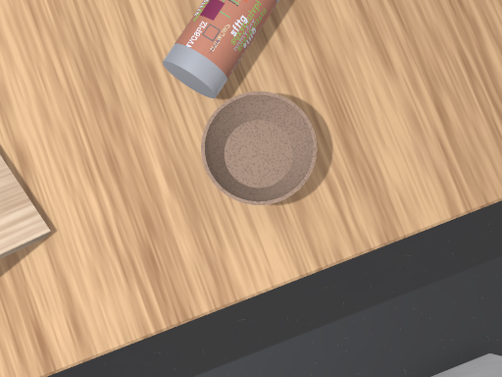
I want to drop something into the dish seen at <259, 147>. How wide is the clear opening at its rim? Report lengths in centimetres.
Around 7.5 cm
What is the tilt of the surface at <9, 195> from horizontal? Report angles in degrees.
Around 40°
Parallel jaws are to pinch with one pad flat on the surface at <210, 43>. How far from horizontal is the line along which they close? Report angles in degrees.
Around 81°
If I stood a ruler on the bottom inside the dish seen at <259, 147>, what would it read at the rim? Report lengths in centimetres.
Around 2.2 cm
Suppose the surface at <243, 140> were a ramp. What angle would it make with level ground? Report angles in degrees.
Around 0°
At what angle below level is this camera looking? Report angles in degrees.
Around 82°
